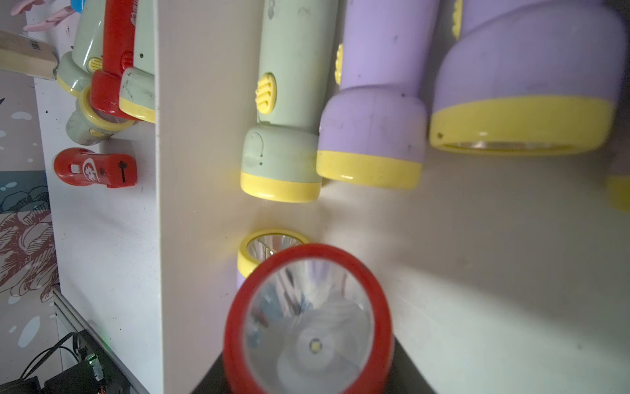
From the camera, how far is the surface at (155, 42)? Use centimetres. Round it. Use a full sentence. The estimated depth of the surface at (155, 42) from the camera is 9 centimetres.
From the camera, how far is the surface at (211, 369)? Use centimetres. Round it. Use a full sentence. The estimated depth of the surface at (211, 369) from the camera is 6 centimetres.
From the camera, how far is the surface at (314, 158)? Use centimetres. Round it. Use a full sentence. The estimated depth of the surface at (314, 158) from the camera is 11 centimetres.
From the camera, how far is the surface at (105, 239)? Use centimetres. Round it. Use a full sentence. The estimated depth of the surface at (105, 239) from the camera is 35 centimetres.
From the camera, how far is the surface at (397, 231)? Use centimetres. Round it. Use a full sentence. The estimated depth of the surface at (397, 231) from the camera is 12 centimetres.
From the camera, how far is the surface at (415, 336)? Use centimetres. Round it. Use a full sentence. The estimated depth of the surface at (415, 336) from the camera is 12 centimetres.
